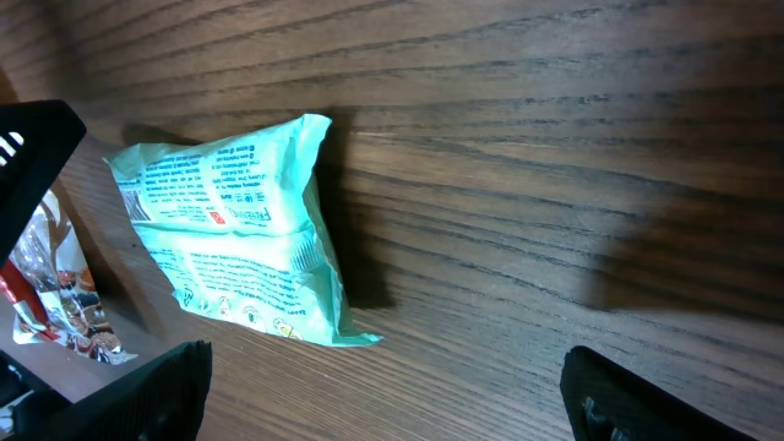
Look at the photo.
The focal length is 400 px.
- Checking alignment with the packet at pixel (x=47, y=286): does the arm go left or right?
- Left
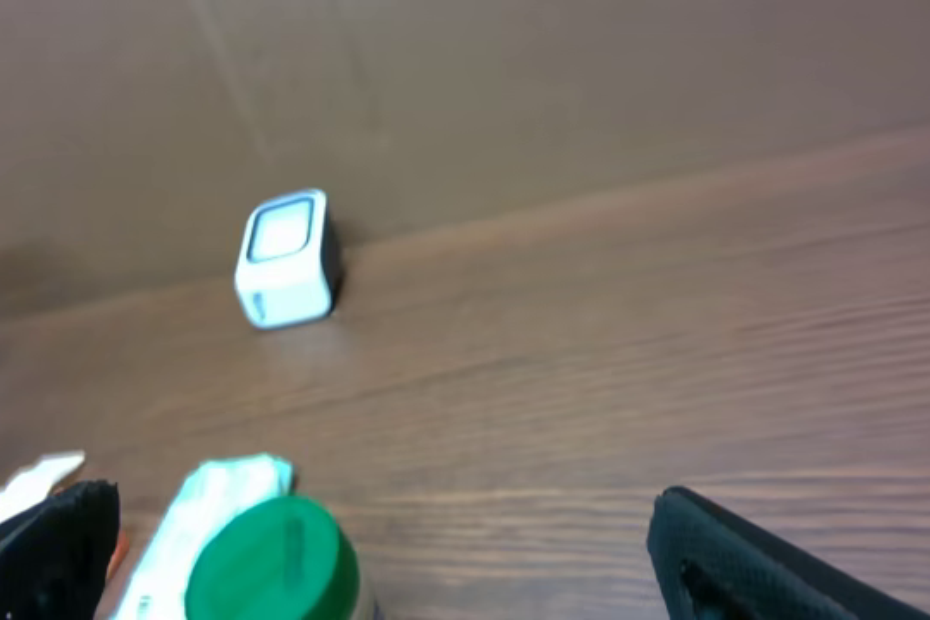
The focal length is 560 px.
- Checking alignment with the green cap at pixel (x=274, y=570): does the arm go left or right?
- Left
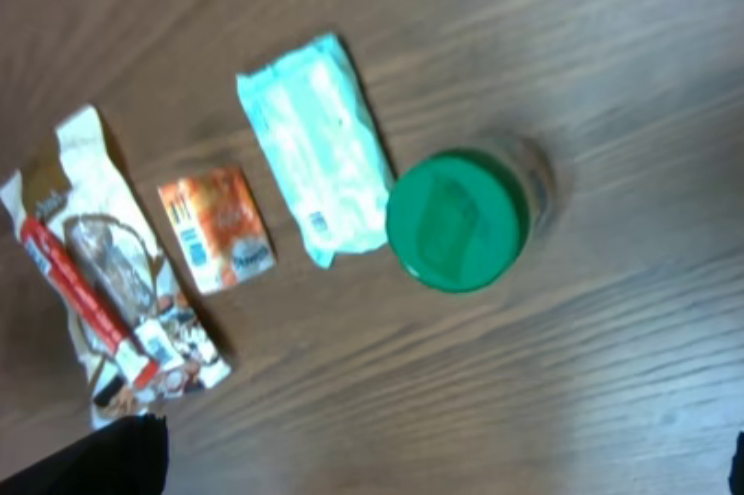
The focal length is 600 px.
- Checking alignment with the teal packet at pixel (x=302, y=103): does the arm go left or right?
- Left
